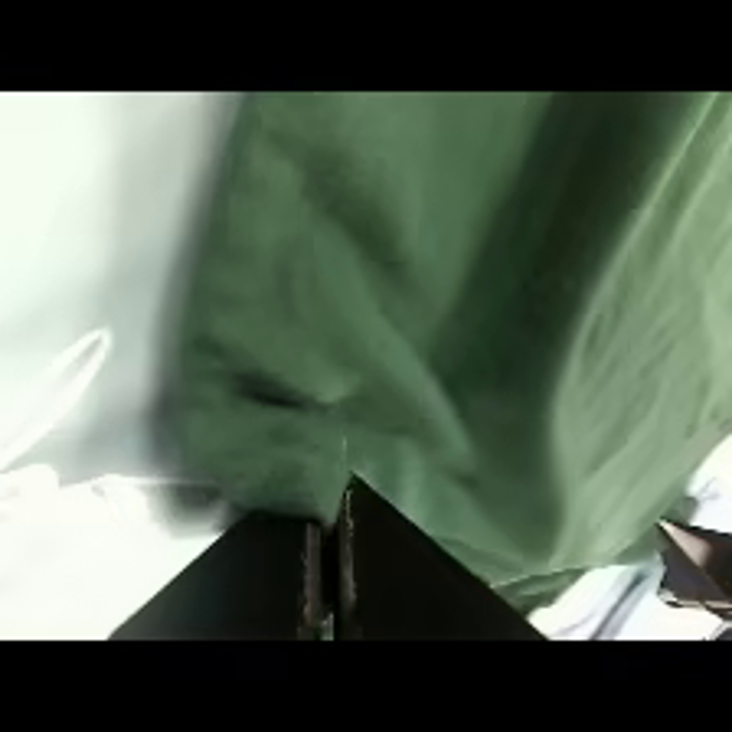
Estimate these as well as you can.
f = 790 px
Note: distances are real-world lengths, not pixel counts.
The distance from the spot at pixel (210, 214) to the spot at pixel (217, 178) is 6mm.
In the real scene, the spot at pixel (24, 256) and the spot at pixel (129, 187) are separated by 18mm, point to point.
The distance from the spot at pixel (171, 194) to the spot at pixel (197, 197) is 5mm.
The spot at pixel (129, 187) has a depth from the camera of 116mm.
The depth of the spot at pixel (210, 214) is 129mm.
